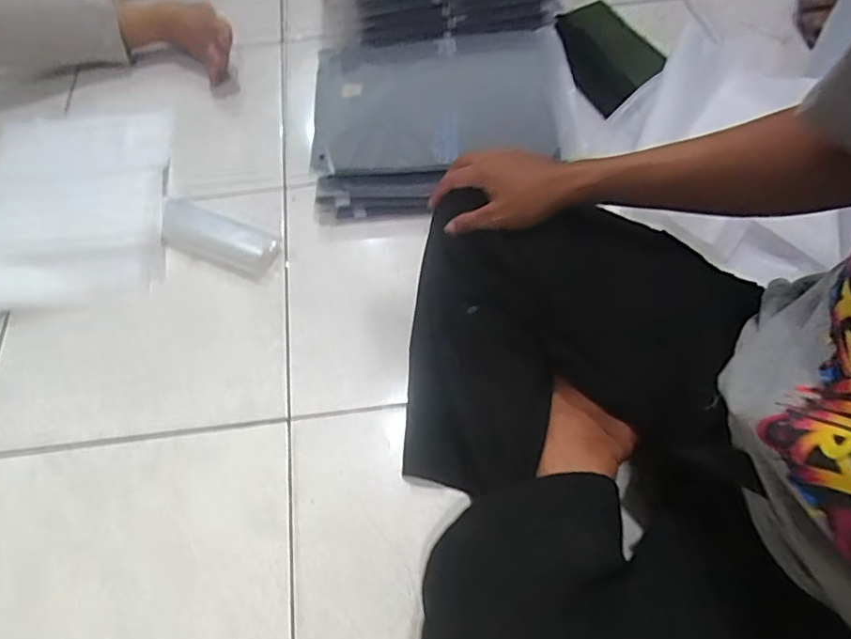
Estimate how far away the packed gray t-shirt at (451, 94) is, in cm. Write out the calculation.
Endpoints: (313, 121), (559, 96)
True span ~ 38.6 cm
Apparent span = sqrt((559 - 313)**2 + (121 - 96)**2) = 247 px
Focal length ~ 520 px
Depth = focal length * true span / apparent span = 520 * 38.6 / 247 = 81.3 cm
